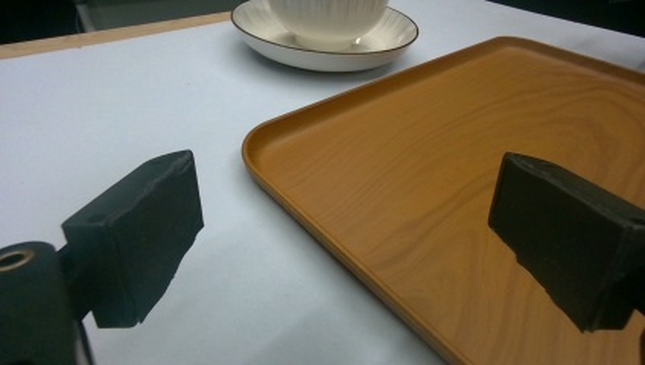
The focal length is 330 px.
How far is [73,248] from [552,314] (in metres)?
0.163

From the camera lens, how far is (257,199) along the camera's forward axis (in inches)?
6.82

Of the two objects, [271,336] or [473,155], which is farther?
[473,155]

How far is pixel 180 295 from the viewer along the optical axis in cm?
12.8

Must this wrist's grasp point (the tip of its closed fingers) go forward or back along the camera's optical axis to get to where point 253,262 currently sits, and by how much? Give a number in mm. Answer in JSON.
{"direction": "forward", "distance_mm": 37}

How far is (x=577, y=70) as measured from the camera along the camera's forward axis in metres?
0.344

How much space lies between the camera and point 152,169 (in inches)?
3.05

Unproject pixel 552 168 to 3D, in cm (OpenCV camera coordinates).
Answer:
(5.8, -0.4, 8.2)

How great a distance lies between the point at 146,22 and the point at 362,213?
174.1cm

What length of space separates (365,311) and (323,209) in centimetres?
5.5

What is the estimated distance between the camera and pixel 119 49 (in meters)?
0.310

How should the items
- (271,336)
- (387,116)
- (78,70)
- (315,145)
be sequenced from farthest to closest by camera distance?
(78,70)
(387,116)
(315,145)
(271,336)

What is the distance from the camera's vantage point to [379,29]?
362 millimetres

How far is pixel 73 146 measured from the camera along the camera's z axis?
0.627ft

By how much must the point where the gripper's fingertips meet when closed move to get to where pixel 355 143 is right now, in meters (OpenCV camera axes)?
(0.016, -0.021, 0.106)

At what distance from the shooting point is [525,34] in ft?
1.446

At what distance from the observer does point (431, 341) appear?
117 mm

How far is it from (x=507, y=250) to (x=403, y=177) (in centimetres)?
6.5

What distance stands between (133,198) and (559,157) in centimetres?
24.9

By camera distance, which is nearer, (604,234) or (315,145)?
(604,234)

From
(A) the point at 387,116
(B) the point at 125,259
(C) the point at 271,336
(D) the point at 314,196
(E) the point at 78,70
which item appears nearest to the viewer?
(B) the point at 125,259

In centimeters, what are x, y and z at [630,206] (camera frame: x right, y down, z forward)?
(6.1, 0.5, 6.5)

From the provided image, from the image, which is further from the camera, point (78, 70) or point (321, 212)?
point (78, 70)

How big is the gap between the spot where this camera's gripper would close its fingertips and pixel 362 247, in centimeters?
5.7

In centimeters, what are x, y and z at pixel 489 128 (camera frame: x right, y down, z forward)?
(12.2, -4.0, 24.1)

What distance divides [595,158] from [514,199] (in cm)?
19.0

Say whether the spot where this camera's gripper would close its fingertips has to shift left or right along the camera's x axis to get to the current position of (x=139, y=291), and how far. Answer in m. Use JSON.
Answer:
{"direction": "left", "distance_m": 0.041}
